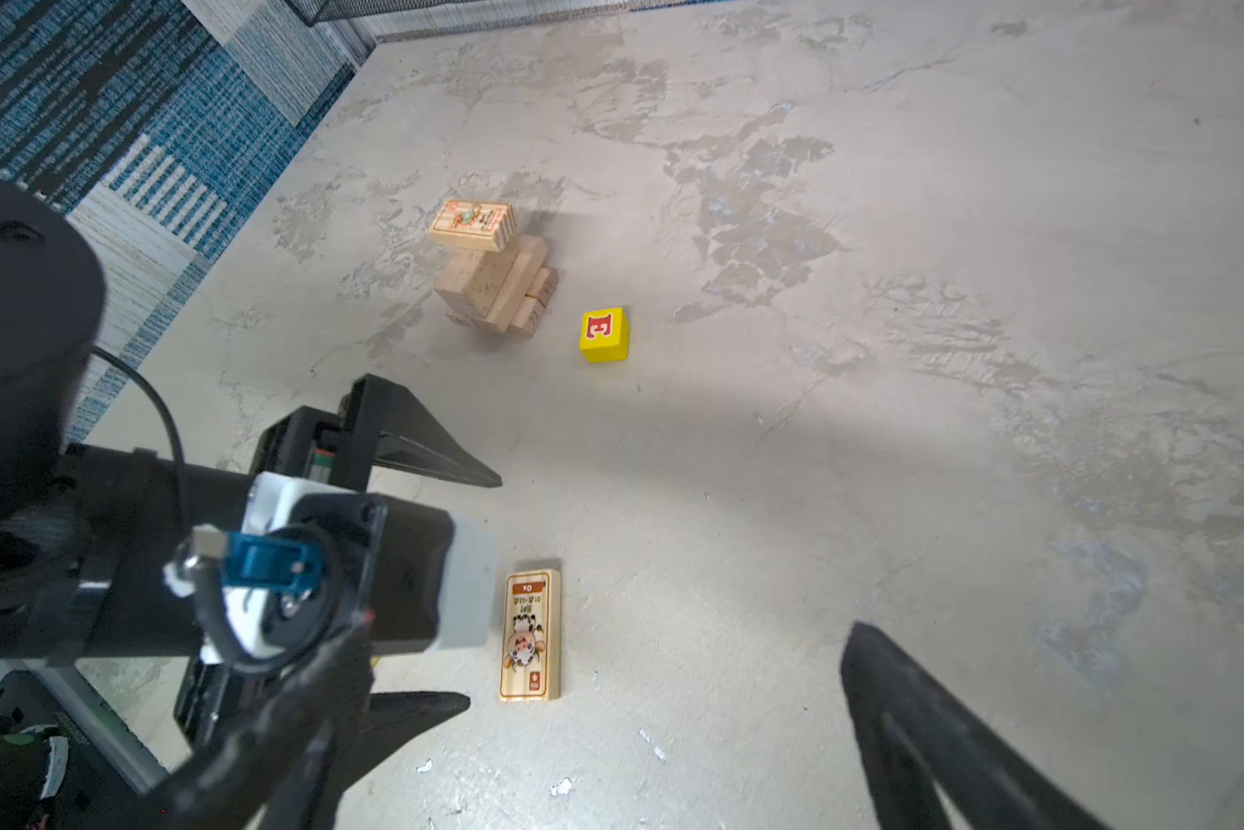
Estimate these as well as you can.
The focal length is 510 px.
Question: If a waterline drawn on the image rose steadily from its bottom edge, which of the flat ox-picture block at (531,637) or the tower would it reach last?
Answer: the tower

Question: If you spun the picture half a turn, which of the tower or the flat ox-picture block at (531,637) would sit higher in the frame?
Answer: the flat ox-picture block

